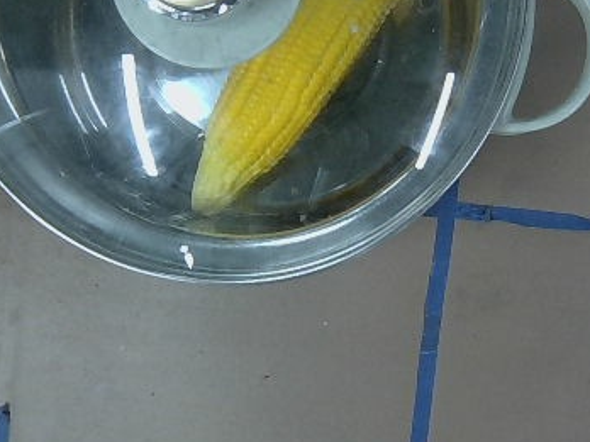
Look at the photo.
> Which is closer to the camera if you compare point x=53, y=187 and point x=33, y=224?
point x=53, y=187
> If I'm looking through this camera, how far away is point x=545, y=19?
43.4 centimetres
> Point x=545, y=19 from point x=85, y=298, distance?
31.1 centimetres
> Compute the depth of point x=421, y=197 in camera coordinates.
32.2 centimetres
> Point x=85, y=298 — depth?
47.7 centimetres
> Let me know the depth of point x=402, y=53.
40.5 centimetres
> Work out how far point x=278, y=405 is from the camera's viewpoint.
46.8 centimetres
